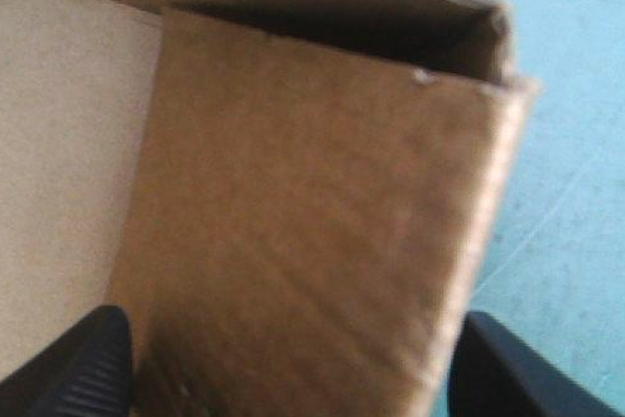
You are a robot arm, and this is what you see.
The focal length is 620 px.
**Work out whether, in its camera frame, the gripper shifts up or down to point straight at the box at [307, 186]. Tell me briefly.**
Looks like up.

